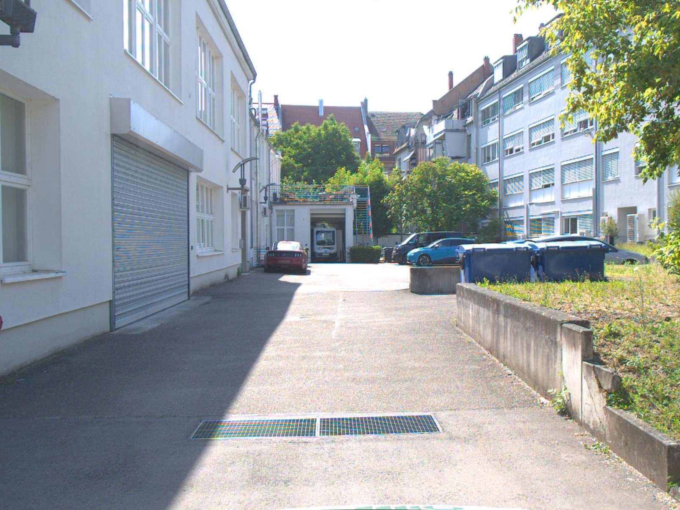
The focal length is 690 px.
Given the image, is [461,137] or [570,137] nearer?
[570,137]

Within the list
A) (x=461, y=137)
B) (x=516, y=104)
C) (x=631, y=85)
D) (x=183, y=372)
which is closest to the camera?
(x=631, y=85)

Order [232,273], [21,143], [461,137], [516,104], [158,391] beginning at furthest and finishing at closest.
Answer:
[461,137] > [516,104] > [232,273] > [21,143] > [158,391]

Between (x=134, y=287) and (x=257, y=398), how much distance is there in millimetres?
6747

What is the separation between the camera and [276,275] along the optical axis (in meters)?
29.3

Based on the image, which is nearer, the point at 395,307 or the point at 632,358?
the point at 632,358

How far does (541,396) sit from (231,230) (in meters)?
21.5

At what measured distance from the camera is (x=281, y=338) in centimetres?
1099

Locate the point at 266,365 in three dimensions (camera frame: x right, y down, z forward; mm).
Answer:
(-927, 1328, 8712)

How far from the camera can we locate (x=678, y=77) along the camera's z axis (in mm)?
6646

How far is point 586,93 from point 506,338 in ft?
10.5

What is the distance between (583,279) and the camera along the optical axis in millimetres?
11603

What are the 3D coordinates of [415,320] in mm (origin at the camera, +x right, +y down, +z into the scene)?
(1400, 1165, 12731)

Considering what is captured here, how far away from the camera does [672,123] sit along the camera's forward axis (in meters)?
7.92

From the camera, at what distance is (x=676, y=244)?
8.47m

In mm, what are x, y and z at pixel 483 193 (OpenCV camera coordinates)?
(10979, -4464, 51894)

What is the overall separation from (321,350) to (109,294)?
4.04 metres

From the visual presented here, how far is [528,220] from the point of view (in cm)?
4847

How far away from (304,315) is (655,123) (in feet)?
26.3

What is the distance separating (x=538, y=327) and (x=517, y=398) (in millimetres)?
738

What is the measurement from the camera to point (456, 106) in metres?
64.0

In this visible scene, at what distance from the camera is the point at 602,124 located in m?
9.54

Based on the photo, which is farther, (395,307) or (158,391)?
(395,307)
